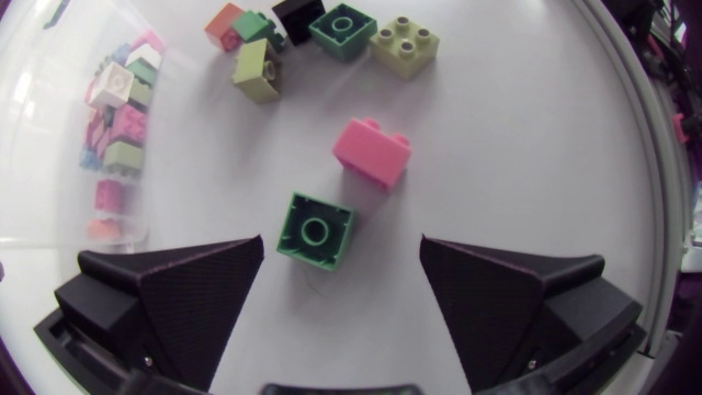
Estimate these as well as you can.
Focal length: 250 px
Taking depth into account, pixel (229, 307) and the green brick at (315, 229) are 6 cm apart.
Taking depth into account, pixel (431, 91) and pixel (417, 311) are 13 cm apart.
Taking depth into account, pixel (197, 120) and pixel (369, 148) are 14 cm apart.
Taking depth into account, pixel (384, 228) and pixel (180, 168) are 16 cm apart.
